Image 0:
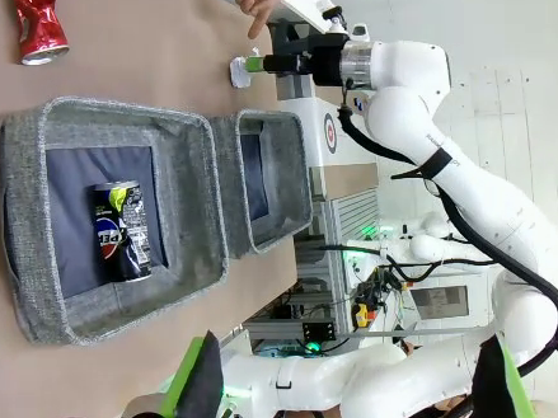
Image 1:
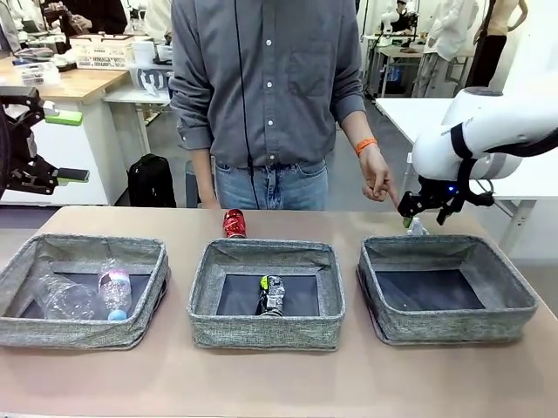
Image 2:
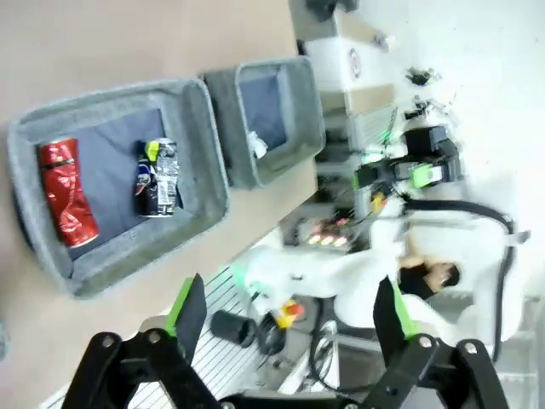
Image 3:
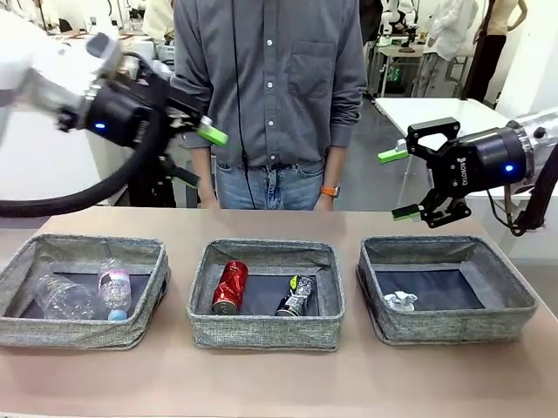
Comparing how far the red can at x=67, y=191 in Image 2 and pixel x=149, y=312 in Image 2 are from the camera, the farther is pixel x=149, y=312 in Image 2.
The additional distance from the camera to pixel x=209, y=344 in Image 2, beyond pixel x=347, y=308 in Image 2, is 0.11 m.
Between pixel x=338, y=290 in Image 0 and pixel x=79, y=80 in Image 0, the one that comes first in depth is pixel x=79, y=80 in Image 0.
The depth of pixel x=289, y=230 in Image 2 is 2.43 m.
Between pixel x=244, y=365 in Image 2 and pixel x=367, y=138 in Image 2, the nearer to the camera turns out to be pixel x=244, y=365 in Image 2.
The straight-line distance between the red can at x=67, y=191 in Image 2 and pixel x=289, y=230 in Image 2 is 2.16 m.
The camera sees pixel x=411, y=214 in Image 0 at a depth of 2.89 m.
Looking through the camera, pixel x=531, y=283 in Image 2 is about 2.60 m away.
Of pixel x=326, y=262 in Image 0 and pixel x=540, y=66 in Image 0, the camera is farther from pixel x=540, y=66 in Image 0.
